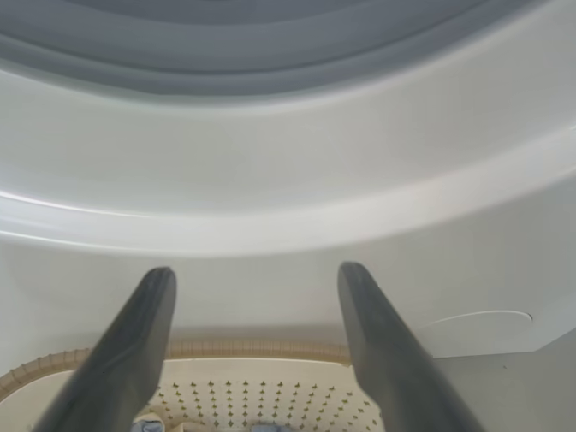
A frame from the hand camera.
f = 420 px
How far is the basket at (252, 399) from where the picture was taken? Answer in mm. 307 mm
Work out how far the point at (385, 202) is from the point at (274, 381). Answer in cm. 15.6 cm
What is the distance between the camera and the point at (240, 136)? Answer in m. 0.169 m
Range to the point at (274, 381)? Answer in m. 0.289 m
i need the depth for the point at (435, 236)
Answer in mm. 213 mm
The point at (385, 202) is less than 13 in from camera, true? yes
